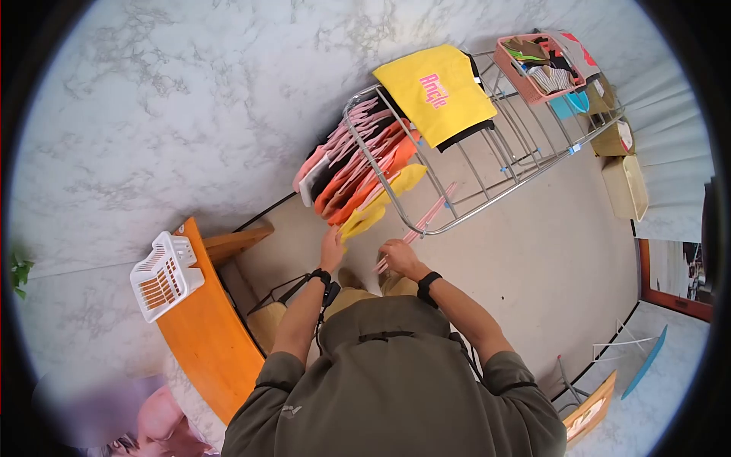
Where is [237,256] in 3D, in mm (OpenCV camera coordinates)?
(-790, 127, 1299)

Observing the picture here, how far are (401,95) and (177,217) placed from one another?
95.4 cm

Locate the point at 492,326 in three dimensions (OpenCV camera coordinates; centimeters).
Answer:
(22.5, 16.1, 34.7)

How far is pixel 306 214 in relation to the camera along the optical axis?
1.503 metres

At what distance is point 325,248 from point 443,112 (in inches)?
19.24

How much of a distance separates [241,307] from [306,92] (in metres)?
1.391

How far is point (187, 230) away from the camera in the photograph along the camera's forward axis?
0.713 m

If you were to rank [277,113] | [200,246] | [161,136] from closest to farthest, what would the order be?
[161,136] < [277,113] < [200,246]

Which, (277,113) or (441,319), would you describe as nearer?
(441,319)

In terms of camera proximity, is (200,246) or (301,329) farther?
(200,246)

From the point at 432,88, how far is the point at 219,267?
1.580 metres

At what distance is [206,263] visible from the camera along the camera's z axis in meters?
0.713

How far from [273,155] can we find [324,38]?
536 millimetres

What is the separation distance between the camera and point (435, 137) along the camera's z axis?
1.884 feet

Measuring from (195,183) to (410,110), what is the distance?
743mm

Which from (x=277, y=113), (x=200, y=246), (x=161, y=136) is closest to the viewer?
(x=161, y=136)

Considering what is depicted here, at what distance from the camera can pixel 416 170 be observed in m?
0.844

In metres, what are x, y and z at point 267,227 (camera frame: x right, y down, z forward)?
(-0.613, -0.051, 1.383)

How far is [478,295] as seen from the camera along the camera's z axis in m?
1.474

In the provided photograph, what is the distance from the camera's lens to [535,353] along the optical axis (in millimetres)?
1467

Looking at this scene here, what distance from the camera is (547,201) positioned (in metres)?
1.223

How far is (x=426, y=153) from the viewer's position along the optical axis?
4.296 feet
